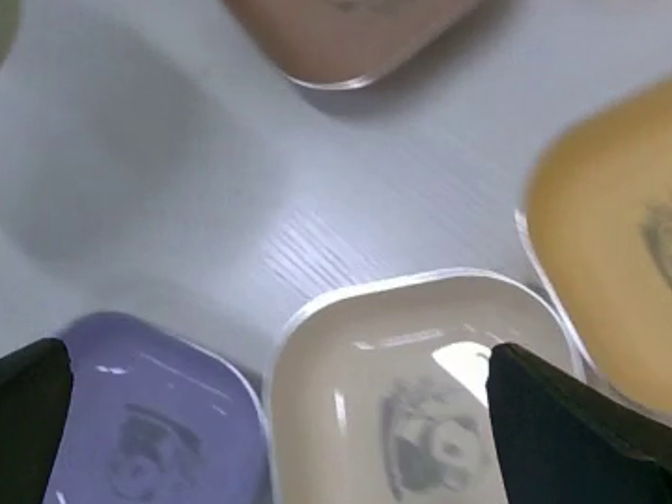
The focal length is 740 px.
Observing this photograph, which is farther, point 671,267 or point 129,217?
point 129,217

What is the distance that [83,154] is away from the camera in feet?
1.47

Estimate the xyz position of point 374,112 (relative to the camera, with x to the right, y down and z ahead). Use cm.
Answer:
(2.0, -7.6, 40.3)

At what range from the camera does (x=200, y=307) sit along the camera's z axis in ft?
1.32

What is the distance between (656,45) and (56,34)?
1.178 ft

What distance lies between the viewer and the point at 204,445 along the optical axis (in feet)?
1.26

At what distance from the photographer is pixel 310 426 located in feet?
1.21

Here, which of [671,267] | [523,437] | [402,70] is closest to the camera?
[523,437]

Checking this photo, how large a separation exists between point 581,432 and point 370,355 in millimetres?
276

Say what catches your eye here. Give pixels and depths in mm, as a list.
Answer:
- cream plate (428, 456): 354 mm
- lavender plate (139, 475): 390 mm

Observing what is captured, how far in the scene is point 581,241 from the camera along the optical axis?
358 mm

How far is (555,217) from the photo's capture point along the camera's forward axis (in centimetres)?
35.3

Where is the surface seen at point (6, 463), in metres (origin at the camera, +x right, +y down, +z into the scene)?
(-0.054, 0.034, 0.116)

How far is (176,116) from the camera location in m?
0.43

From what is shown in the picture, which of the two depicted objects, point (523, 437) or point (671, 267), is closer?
point (523, 437)

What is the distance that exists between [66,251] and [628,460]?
400 mm

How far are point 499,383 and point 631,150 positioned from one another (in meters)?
0.25

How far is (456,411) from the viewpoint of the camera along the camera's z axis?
35.6cm
